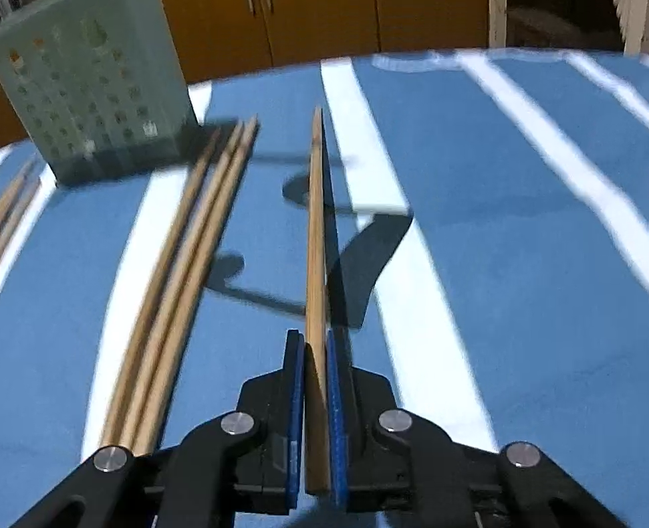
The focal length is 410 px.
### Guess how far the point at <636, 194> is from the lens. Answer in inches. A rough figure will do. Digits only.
8

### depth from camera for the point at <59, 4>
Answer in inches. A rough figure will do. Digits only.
7

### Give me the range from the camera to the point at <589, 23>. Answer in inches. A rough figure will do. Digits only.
36

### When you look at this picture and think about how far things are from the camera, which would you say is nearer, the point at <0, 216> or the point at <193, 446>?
point at <193, 446>

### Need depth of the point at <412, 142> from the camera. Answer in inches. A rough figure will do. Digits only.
10

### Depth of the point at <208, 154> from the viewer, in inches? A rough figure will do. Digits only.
11

